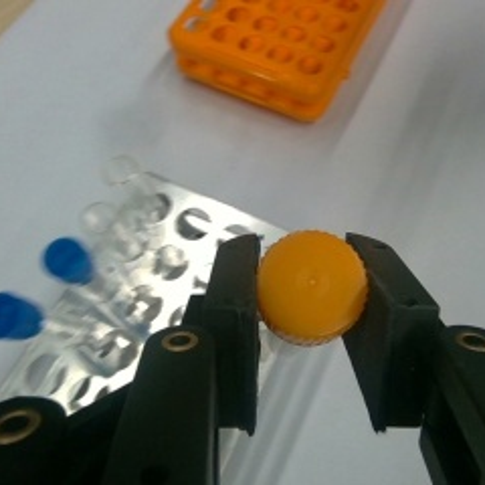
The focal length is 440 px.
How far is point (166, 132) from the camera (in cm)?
33.4
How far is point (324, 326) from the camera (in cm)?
8.6
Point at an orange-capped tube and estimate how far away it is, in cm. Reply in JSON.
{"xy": [312, 289], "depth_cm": 8.7}
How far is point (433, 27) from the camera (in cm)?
37.8
